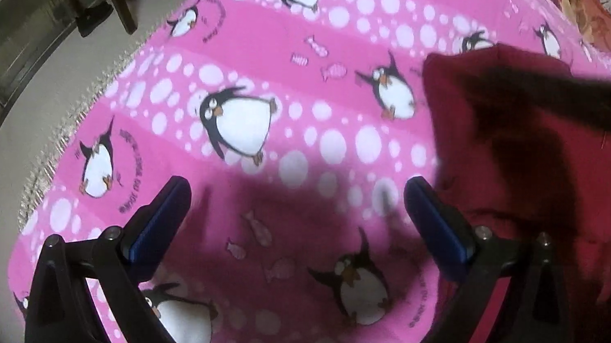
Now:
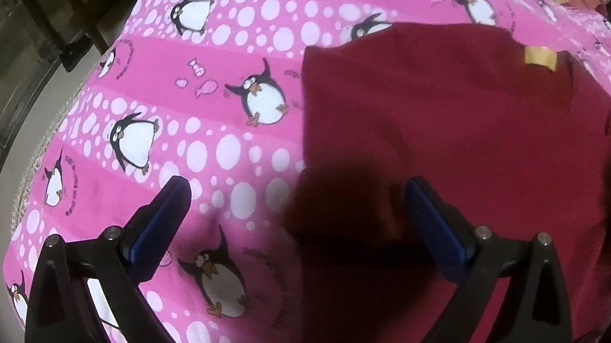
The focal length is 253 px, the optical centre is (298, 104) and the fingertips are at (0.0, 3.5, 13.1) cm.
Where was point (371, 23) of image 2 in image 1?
[477, 39]
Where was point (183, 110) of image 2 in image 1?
[308, 92]
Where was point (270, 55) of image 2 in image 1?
[395, 50]
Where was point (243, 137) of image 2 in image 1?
[382, 130]
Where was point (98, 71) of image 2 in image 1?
[167, 30]
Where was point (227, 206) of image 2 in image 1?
[369, 203]
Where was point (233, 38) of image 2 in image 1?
[354, 24]
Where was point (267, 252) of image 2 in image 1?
[411, 251]
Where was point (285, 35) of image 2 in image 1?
[406, 33]
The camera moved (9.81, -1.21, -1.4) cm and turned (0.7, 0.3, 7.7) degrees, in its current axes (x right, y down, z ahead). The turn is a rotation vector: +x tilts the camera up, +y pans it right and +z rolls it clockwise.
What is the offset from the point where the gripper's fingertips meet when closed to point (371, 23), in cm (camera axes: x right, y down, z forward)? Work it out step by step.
Same point in image 1: (477, 39)
Lens distortion: too large to triangulate
Estimated depth: about 20.9 cm
Right of the camera: about 6.5 cm
Down from the camera: about -7.1 cm
Offset = (right, down, depth) - fingertips = (6.5, -7.1, 20.9) - (0.0, 3.5, 13.1) = (6.5, -10.6, 7.8) cm
Between the fingers? no
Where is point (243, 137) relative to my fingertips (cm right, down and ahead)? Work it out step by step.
Same point in image 1: (382, 130)
Lens distortion: small
Corrected for the turn = (382, 130) rotated by (-0.7, -0.3, -7.7) degrees = (384, 122)
Parallax in x = 384 - 243 = 141 px
Pixels from centre = 384 - 298 = 86 px
Depth = (focal length * move right - pixels from centre * move ahead) / parallax = (253 * 9.81 - 86 * (-1.4)) / 141 = (2481.93 - (-120.4)) / 141 = 2602.33 / 141 = 18.5 cm
Right of the camera = (x - centre x) * depth / focal length = (243 - 298) * 18.5 / 253 = -4.0 cm
Down from the camera = (y - centre y) * depth / focal length = (137 - 104) * 18.5 / 253 = 2.4 cm
Offset = (right, down, depth) - fingertips = (-4.0, 2.4, 18.5) - (0.0, 3.5, 13.1) = (-4.0, -1.1, 5.4) cm
Between the fingers? no
